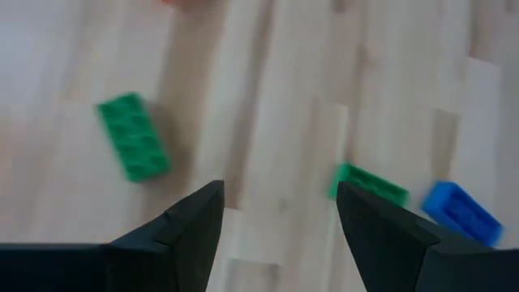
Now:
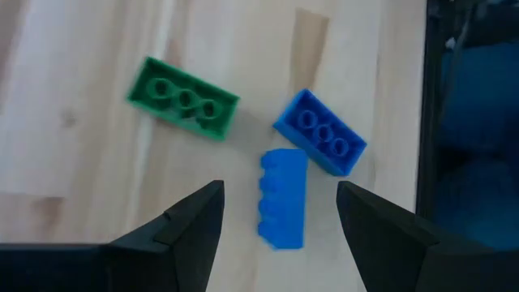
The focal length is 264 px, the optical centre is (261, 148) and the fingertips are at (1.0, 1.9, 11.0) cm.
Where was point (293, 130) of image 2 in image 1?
[446, 216]
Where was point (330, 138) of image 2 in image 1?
[472, 220]
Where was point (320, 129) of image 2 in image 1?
[465, 214]
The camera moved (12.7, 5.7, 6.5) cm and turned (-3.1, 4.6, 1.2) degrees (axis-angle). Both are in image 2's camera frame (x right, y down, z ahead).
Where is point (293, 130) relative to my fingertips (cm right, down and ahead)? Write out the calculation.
Same point in image 1: (446, 216)
Lens distortion: small
Corrected for the turn = (446, 216) rotated by (3.1, -4.6, -1.2) degrees = (415, 195)
Parallax in x = 415 - 293 = 122 px
Pixels from centre = 415 - 261 = 154 px
Depth = (focal length * move right - pixels from centre * move ahead) / parallax = (264 * 12.7 - 154 * 6.5) / 122 = (3352.8 - 1001) / 122 = 2351.8 / 122 = 19.3 cm
Right of the camera = (x - centre x) * depth / focal length = (293 - 261) * 19.3 / 264 = 2.3 cm
Down from the camera = (y - centre y) * depth / focal length = (130 - 148) * 19.3 / 264 = -1.3 cm
From the fingertips = (right, down, depth) - fingertips = (2.3, -1.3, 19.3) - (1.0, 1.9, 11.0) = (1.3, -3.2, 8.3) cm
If I closed now, would that point be between the fingertips? no
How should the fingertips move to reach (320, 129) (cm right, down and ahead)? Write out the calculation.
Same point in image 1: (465, 214)
Lens distortion: small
Corrected for the turn = (465, 214) rotated by (3.1, -4.6, -1.2) degrees = (432, 192)
Parallax in x = 432 - 320 = 112 px
Pixels from centre = 432 - 261 = 171 px
Depth = (focal length * move right - pixels from centre * move ahead) / parallax = (264 * 12.7 - 171 * 6.5) / 112 = (3352.8 - 1111.5) / 112 = 2241.3 / 112 = 20.0 cm
Right of the camera = (x - centre x) * depth / focal length = (320 - 261) * 20.0 / 264 = 4.5 cm
Down from the camera = (y - centre y) * depth / focal length = (129 - 148) * 20.0 / 264 = -1.4 cm
From the fingertips = (right, down, depth) - fingertips = (4.5, -1.4, 20.0) - (1.0, 1.9, 11.0) = (3.5, -3.3, 9.0) cm
If I closed now, would that point be between the fingertips? no
